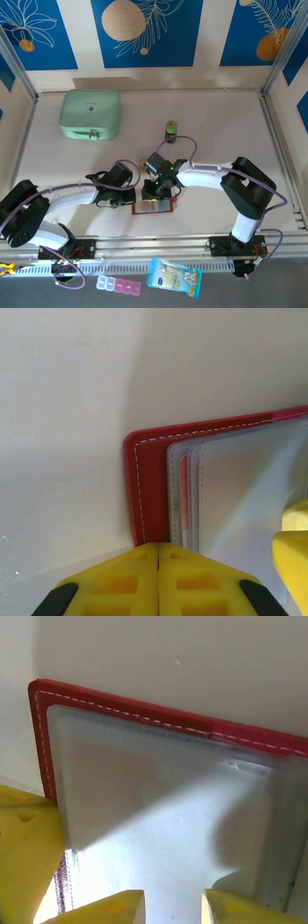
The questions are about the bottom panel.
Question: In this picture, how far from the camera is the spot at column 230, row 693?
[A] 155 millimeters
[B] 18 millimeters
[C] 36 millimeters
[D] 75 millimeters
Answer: [D]

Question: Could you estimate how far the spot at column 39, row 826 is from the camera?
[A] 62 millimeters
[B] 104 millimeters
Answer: [B]

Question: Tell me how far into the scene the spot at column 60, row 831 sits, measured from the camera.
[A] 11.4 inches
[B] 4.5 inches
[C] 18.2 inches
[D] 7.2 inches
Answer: [B]

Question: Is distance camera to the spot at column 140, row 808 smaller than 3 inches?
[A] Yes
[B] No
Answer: [B]

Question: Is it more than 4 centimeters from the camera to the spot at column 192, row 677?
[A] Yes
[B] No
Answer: [A]

